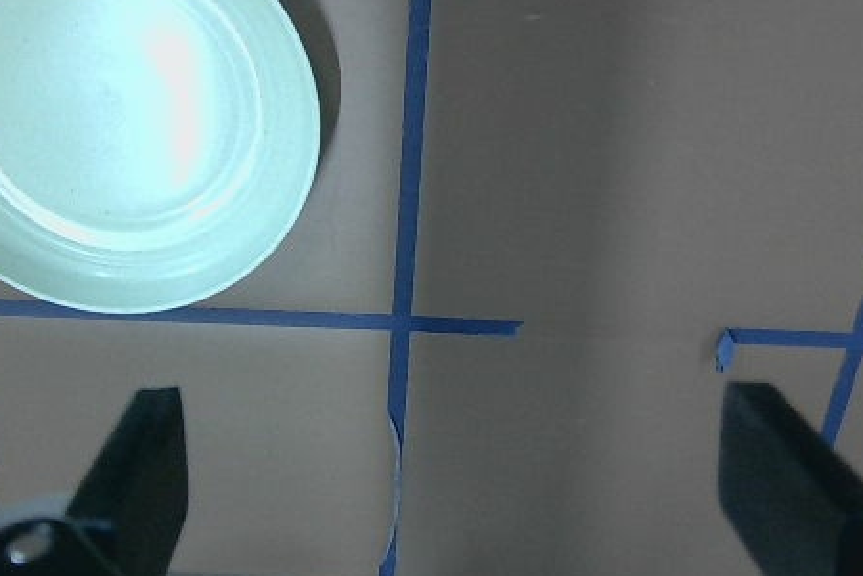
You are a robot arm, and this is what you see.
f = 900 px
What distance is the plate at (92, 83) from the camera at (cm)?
The depth is 40.5 centimeters.
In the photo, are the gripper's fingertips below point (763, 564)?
No.
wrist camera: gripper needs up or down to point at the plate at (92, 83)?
Needs to go up.
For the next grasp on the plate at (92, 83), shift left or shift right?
From what I can see, left.
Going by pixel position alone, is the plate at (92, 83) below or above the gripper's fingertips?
The plate at (92, 83) appears above the gripper's fingertips in the image.
